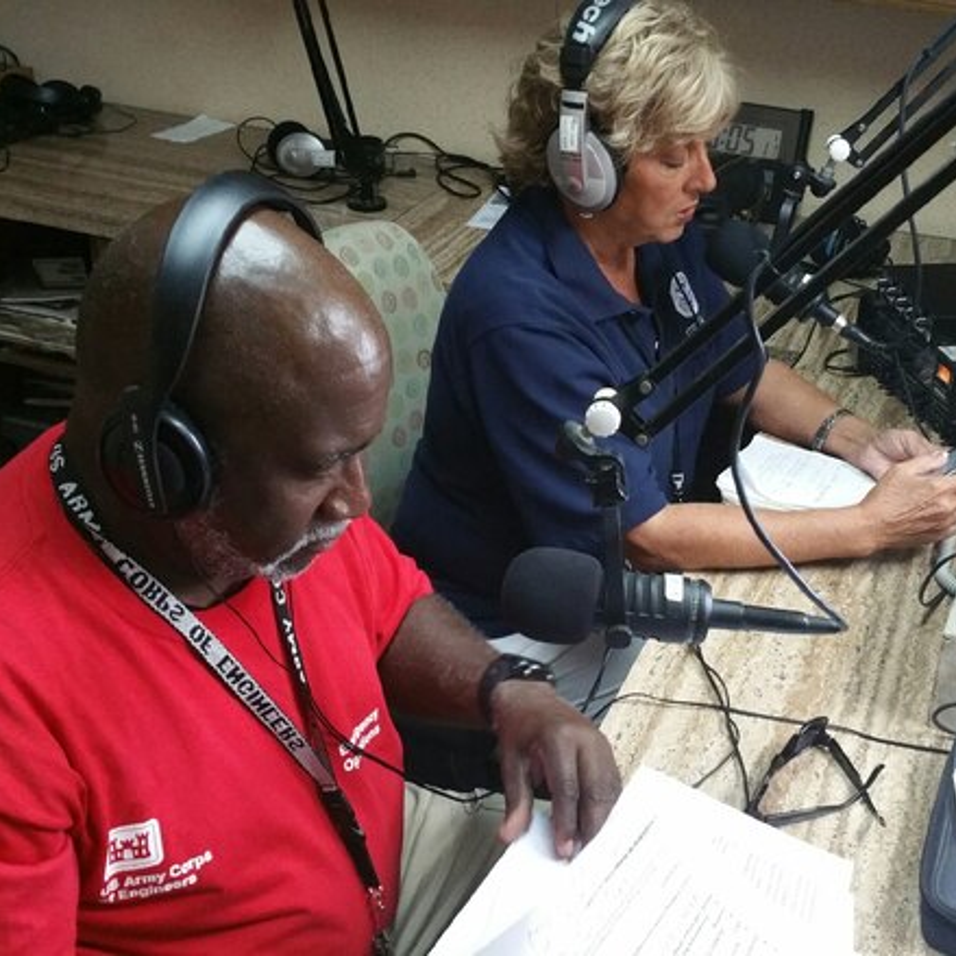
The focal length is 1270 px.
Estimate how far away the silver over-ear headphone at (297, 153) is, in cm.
243.6
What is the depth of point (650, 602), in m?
1.008
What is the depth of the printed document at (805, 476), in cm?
163.6
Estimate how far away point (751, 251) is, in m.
1.633
